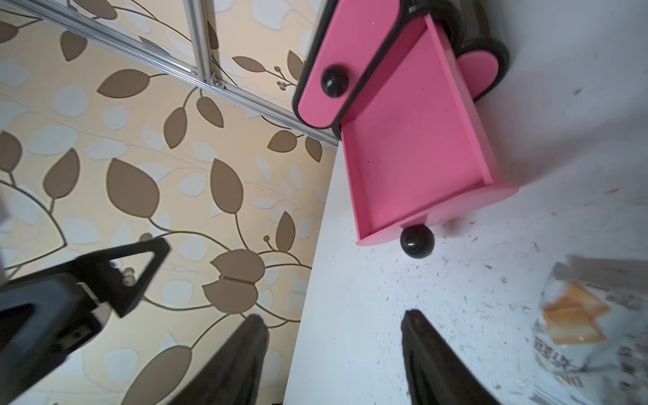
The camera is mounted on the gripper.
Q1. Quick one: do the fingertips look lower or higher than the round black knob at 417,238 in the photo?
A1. The fingertips are lower in the photo.

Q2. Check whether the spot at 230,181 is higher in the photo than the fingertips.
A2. Yes.

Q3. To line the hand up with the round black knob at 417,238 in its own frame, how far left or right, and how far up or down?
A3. It's 7.8 cm to the right and 3.2 cm down in the gripper's frame.

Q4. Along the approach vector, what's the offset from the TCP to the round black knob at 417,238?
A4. About 10.5 cm along the axis.

